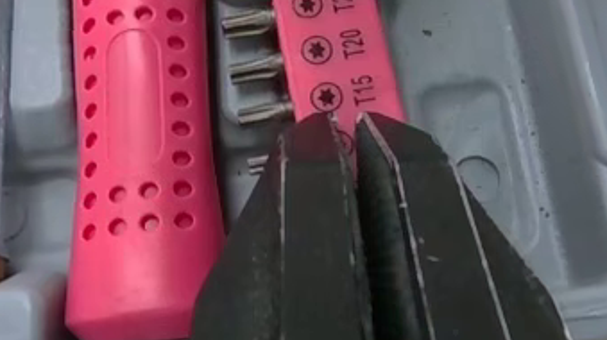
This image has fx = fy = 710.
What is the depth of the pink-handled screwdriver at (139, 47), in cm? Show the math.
Actual size: about 2.1 cm
Edge pixels: (73, 47), (207, 49)
Size in the image = sqrt((207 - 73)^2 + (49 - 47)^2) = 134 px
Distance = focal length * actual size / size in the image = 710 * 2.1 / 134 = 11.1 cm
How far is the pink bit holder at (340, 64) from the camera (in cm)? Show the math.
Actual size: about 1.7 cm
Edge pixels: (286, 78), (389, 53)
Size in the image = sqrt((389 - 286)^2 + (78 - 53)^2) = 106 px
Distance = focal length * actual size / size in the image = 710 * 1.7 / 106 = 11.4 cm
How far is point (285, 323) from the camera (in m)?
0.058
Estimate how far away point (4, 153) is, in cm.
11.6
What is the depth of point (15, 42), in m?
0.123
